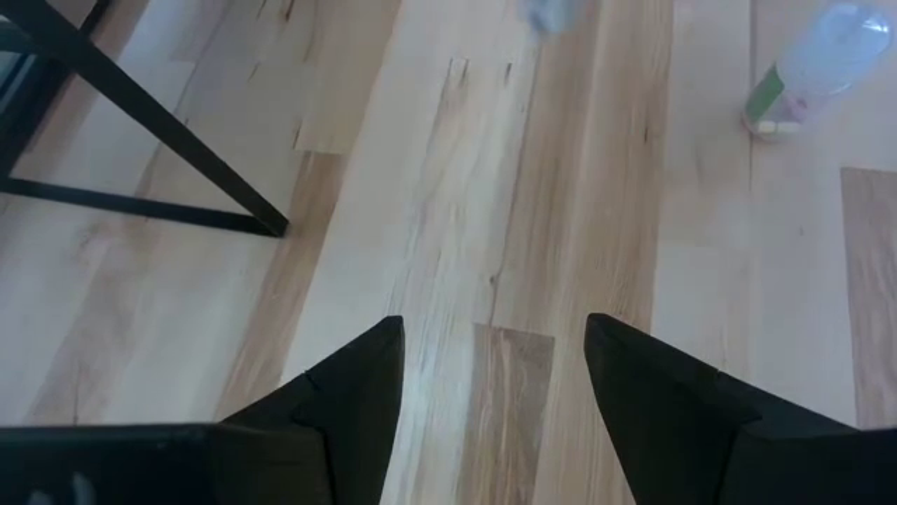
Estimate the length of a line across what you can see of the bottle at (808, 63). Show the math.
Physical size ≈ 3.0 cm
Opposite edges: (792, 47), (838, 93)
Size in the image = √((838 - 792)² + (93 - 47)²) = 65 px
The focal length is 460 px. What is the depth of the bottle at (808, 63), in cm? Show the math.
Depth = focal length · physical size / size in the image = 460 · 3.0 / 65 = 21.2 cm
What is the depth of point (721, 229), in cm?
23.3
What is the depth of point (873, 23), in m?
0.19
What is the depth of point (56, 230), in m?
0.28
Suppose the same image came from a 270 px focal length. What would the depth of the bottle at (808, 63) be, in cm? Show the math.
Depth = focal length · physical size / size in the image = 270 · 3.0 / 65 = 12.5 cm
